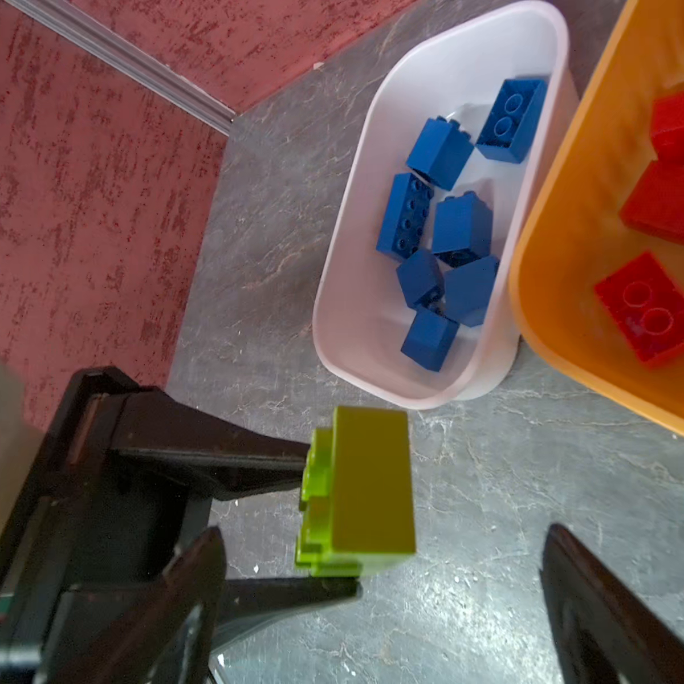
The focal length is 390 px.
Subtracting the camera distance of the lime green brick at (355, 537) from that of the blue square brick at (465, 217), is the result negative or positive?
positive
Would a gripper moving from the blue square brick at (465, 217) to the lime green brick at (355, 537) need to go leftward in the frame?
yes
Suppose a sound pulse were emitted from the camera. Which would it hit later, the lime green brick at (355, 537) or the blue square brick at (465, 217)?
the blue square brick
Reading the objects left to right like words in a sentence, does the blue square brick at (465, 217) come after or before the lime green brick at (355, 537)?
after
